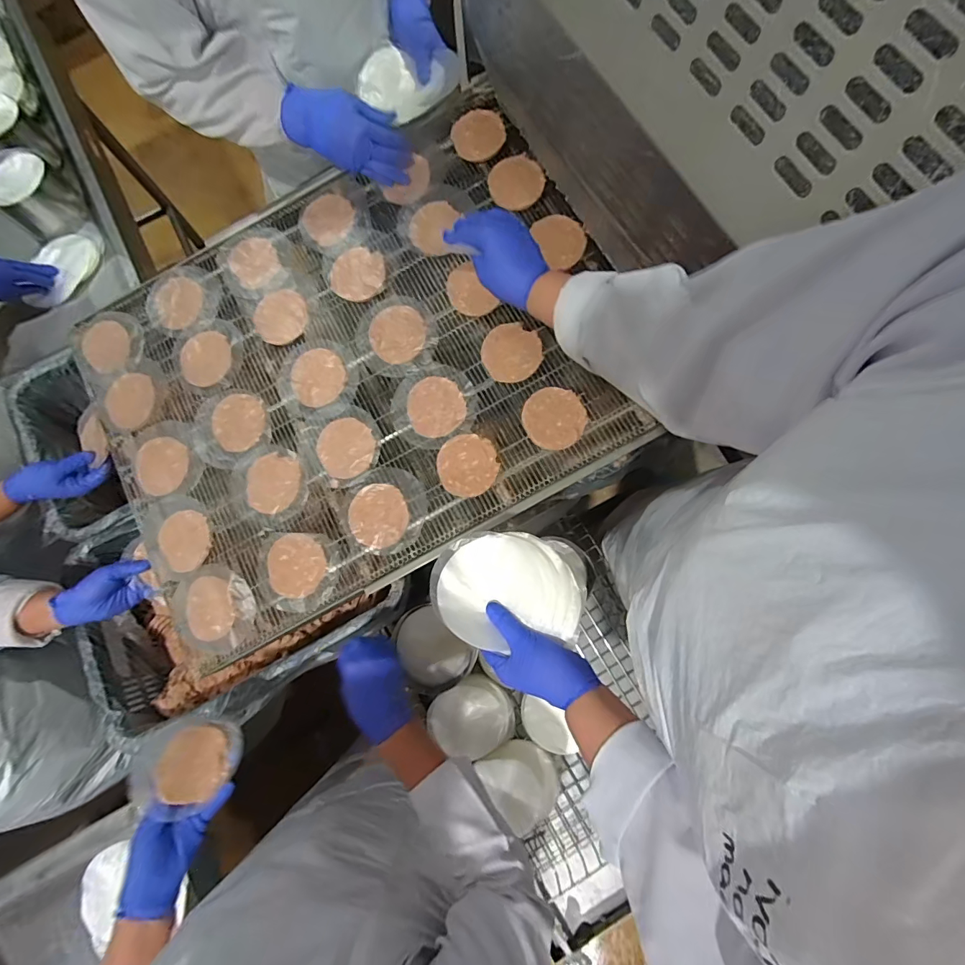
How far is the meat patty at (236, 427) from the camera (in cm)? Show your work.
Opposite edges: (239, 393), (239, 453)
Actual span ≈ 9.0 cm
Span in pixels = 453 - 393 = 60 px
Focal length ≈ 440 px
Depth = focal length · actual span / span in pixels = 440 · 9.0 / 60 = 66.0 cm
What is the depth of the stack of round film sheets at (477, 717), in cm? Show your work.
Opposite edges: (436, 742), (508, 693)
Actual span ≈ 15.2 cm
Span in pixels = √((508 - 436)² + (742 - 693)²) = 87 px
Depth = focal length · actual span / span in pixels = 440 · 15.2 / 87 = 76.9 cm
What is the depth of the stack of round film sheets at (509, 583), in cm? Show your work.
Opposite edges: (430, 593), (585, 593)
Actual span ≈ 17.1 cm
Span in pixels = 585 - 430 = 155 px
Depth = focal length · actual span / span in pixels = 440 · 17.1 / 155 = 48.5 cm
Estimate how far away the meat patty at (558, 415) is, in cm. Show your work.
Opposite edges: (520, 419), (588, 419)
Actual span ≈ 9.3 cm
Span in pixels = 588 - 520 = 68 px
Depth = focal length · actual span / span in pixels = 440 · 9.3 / 68 = 60.2 cm
